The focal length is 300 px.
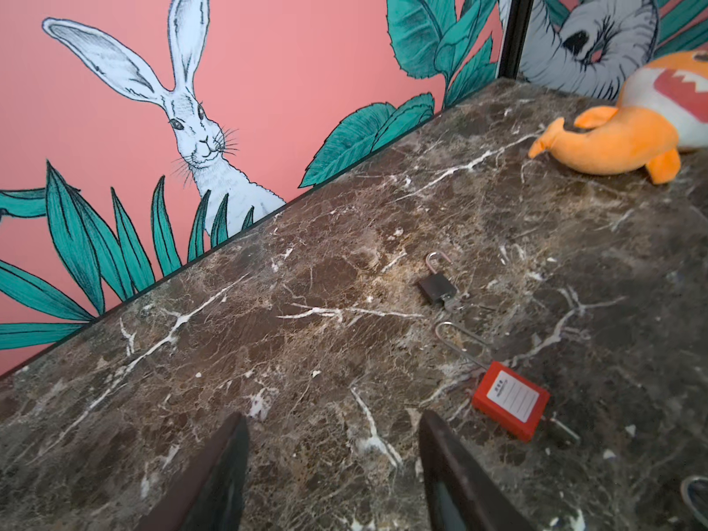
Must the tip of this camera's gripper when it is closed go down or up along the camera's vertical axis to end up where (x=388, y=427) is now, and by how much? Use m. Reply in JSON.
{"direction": "down", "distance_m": 0.087}

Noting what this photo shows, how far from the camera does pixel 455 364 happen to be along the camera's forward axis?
0.30 metres

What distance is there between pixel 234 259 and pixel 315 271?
0.434 feet

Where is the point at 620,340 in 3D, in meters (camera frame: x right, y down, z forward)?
(0.242, 0.064, 0.297)

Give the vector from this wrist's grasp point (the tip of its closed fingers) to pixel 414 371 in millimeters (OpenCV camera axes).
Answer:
(67, 49, 206)

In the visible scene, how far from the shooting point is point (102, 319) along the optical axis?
39.4 cm

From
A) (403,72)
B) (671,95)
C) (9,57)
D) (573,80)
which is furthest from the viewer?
(573,80)

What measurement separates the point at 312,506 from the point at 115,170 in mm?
412

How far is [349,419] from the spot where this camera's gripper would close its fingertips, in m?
0.20

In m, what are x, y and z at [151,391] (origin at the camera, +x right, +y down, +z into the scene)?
(-0.228, 0.132, 0.322)

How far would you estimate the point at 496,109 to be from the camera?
22.86 inches

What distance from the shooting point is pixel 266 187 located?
49.5cm

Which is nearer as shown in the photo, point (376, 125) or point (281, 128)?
point (281, 128)

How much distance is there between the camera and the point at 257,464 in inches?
10.53

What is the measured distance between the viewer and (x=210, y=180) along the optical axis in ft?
1.41

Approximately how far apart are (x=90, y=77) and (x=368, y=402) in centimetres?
43.4

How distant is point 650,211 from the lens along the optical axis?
38.2cm

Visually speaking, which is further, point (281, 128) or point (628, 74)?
point (628, 74)

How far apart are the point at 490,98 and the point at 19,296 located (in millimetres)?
824

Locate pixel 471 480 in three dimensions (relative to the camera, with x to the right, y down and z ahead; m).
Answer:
(0.025, 0.044, 0.068)

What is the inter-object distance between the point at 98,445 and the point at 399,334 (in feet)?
1.08

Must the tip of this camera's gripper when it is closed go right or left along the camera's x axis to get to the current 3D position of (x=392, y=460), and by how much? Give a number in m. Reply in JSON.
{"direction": "right", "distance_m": 0.040}

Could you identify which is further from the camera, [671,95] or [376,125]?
[376,125]

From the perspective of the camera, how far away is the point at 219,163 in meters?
0.43

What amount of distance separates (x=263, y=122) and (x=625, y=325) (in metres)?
0.49

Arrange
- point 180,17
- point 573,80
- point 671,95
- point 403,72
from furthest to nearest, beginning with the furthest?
point 573,80, point 403,72, point 671,95, point 180,17

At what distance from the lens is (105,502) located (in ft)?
0.86
